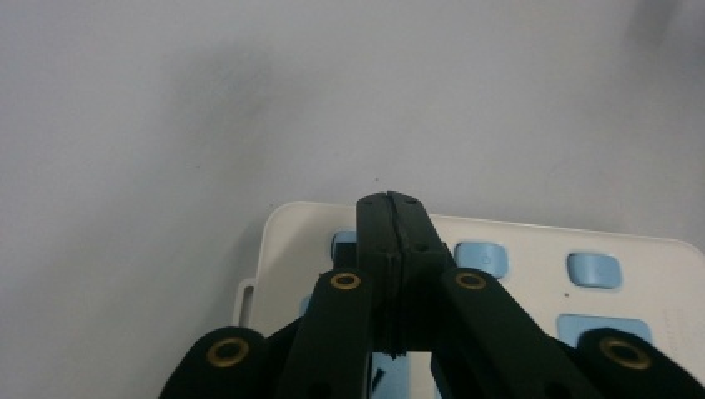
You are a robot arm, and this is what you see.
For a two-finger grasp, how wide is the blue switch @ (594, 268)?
0.5 in.

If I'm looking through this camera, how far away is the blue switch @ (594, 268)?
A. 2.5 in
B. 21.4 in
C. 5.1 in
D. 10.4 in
C. 5.1 in

